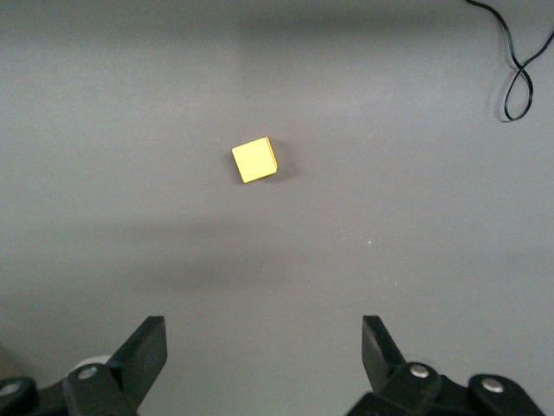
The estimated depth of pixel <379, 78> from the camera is 0.482 metres.
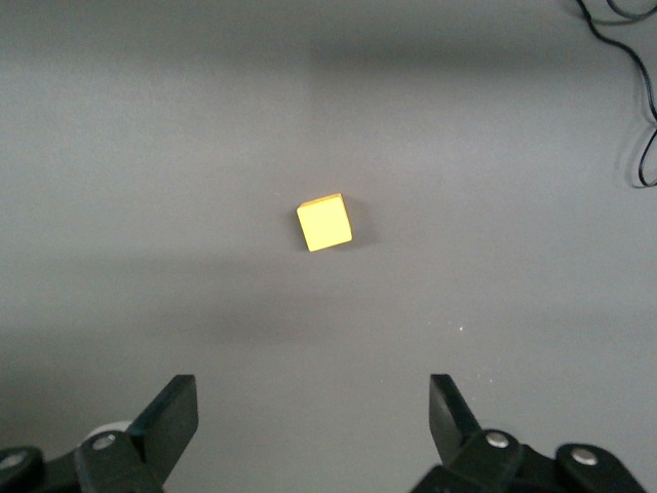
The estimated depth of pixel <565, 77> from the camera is 0.443 metres.
